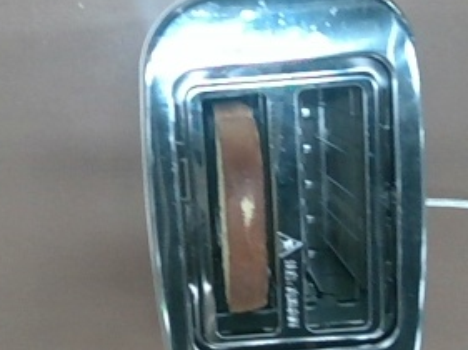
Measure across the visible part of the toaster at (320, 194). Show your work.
Physical size: about 15.4 cm
Edge pixels: (147, 206), (423, 187)
Size in the image = sqrt((423 - 147)^2 + (206 - 187)^2) = 277 px
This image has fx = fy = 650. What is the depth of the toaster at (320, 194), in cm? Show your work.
Distance = focal length * physical size / size in the image = 650 * 15.4 / 277 = 36.1 cm
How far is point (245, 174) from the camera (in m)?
0.310
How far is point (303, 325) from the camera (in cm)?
37.1
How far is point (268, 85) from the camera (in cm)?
34.9
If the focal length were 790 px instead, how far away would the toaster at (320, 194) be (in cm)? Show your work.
Distance = focal length * physical size / size in the image = 790 * 15.4 / 277 = 43.9 cm
